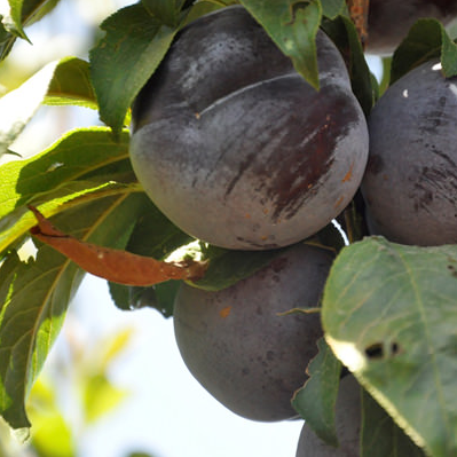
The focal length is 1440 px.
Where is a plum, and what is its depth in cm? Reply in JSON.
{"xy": [246, 136], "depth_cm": 33.5}
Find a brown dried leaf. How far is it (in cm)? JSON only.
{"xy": [113, 259], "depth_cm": 34.4}
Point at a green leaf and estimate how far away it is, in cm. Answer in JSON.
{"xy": [42, 302], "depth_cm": 38.4}
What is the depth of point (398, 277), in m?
0.31
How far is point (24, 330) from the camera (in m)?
0.38
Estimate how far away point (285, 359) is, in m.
0.37
